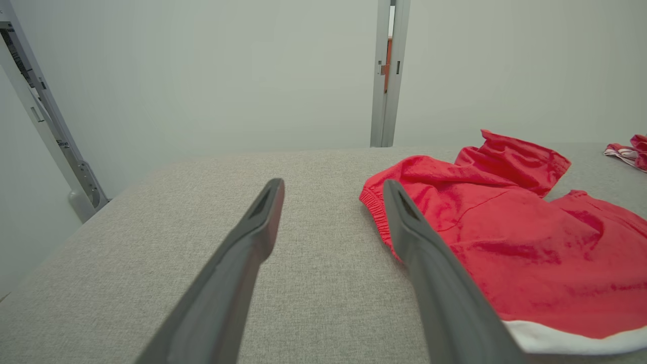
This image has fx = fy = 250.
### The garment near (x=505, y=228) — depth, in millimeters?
224 mm

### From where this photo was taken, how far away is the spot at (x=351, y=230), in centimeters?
28.1 cm

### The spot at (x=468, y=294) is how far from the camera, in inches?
2.4 in

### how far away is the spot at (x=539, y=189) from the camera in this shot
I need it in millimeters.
284 mm

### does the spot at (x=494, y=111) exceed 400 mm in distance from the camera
Yep

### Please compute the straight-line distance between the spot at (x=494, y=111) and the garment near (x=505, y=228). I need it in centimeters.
70.3 cm

